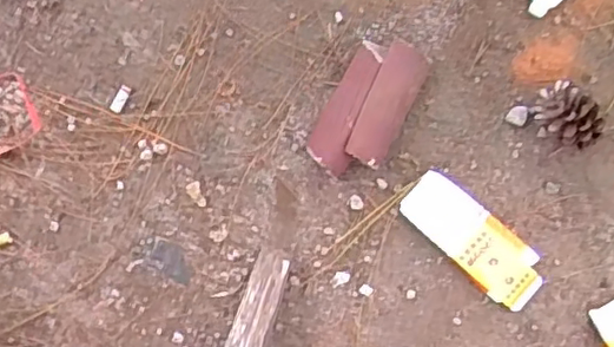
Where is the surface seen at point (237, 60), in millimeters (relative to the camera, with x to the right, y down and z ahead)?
(-61, -99, 640)

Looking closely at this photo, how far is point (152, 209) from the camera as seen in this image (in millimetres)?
660

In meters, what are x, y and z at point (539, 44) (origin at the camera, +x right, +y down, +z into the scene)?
(0.194, -0.108, 0.614)

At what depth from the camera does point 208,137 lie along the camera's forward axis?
64.8 centimetres

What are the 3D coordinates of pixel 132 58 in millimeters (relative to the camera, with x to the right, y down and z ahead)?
(-155, -102, 649)

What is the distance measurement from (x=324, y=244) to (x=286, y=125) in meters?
0.111

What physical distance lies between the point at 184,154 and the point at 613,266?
0.382m

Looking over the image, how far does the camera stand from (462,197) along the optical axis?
2.035ft

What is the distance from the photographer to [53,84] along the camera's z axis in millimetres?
662

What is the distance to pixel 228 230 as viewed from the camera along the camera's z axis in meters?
0.654

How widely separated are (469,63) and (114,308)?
0.388 meters

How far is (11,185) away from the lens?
0.672 meters

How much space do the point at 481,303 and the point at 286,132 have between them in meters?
0.226

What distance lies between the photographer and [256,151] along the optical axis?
2.115 feet

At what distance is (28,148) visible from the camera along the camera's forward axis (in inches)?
26.27

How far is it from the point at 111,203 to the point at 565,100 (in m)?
0.400

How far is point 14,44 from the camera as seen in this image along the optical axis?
66.4 cm

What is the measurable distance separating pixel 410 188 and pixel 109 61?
0.290 m
